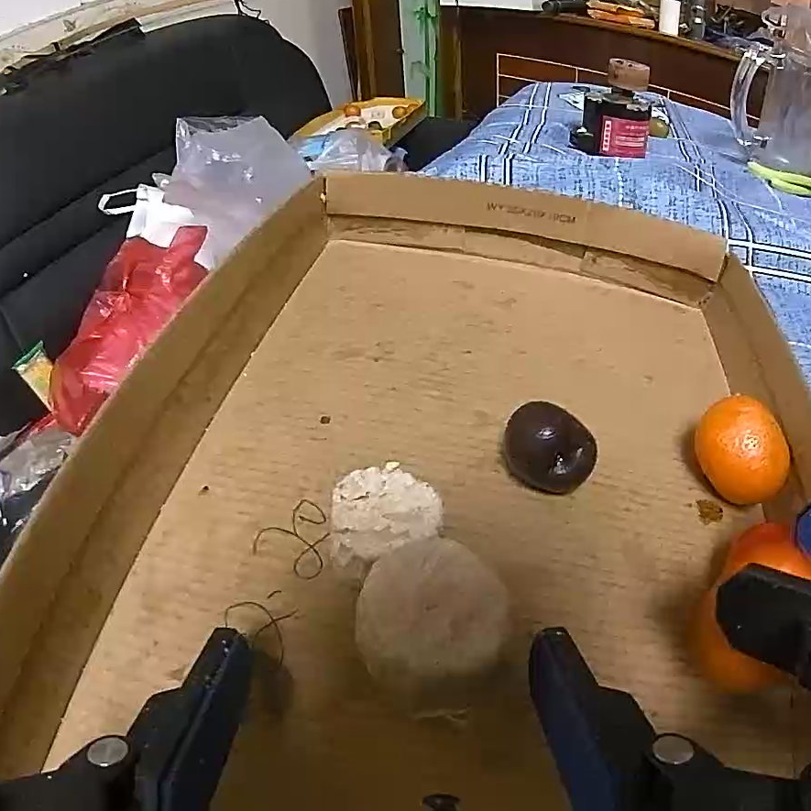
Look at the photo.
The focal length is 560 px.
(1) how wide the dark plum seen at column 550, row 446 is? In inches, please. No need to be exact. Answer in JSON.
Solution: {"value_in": 1}
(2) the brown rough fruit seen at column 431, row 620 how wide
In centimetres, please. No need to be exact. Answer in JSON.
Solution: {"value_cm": 3}
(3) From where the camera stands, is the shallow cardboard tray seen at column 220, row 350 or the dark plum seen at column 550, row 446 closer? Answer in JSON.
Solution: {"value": "dark plum"}
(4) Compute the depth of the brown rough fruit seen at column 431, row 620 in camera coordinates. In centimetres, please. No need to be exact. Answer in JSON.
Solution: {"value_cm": 10}
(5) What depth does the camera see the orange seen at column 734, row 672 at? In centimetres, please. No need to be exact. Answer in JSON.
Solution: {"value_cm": 11}
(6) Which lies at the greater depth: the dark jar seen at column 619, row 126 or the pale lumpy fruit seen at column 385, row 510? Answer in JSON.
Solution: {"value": "dark jar"}
